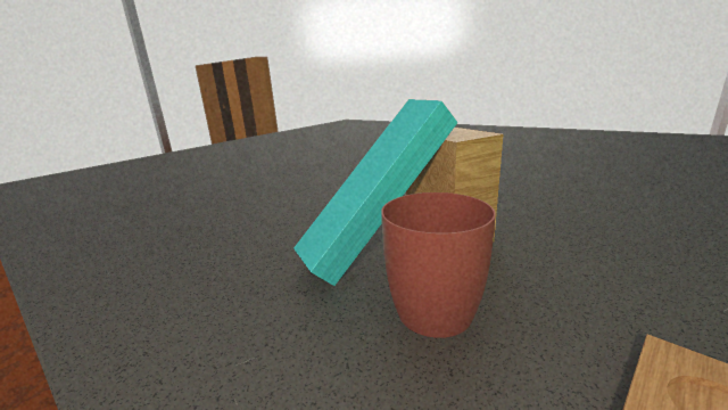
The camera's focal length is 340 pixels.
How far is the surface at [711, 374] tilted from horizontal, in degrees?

1 degree

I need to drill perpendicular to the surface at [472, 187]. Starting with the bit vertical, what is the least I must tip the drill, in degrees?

90 degrees

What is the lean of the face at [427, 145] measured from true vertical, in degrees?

0 degrees

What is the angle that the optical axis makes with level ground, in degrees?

21 degrees

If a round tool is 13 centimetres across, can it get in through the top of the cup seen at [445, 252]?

no

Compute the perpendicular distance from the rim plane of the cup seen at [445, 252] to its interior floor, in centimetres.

8 centimetres

